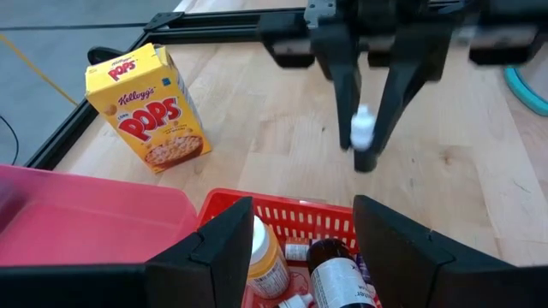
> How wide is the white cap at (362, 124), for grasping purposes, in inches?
0.5
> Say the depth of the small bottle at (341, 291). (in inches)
6.6
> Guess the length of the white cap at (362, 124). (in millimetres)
28
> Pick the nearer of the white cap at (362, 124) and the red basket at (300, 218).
white cap
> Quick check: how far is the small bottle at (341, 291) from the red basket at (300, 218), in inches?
2.5
